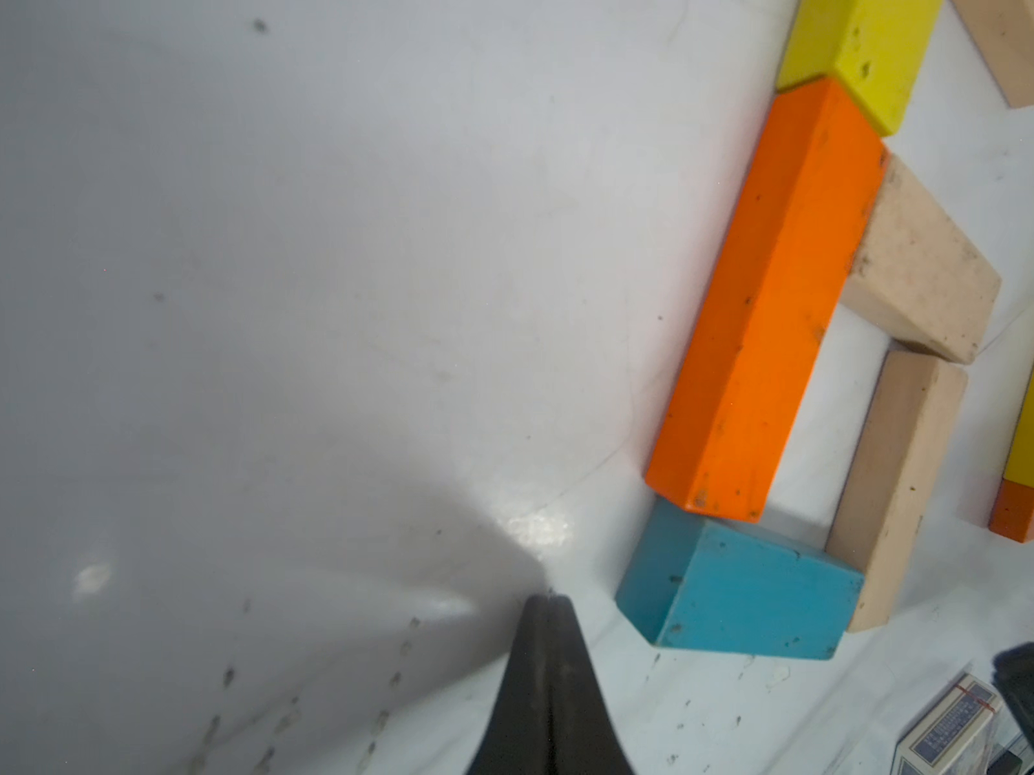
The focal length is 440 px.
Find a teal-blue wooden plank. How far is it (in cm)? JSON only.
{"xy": [738, 589], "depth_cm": 10.4}
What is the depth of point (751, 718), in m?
0.152
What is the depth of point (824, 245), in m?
0.096
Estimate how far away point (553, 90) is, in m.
0.073
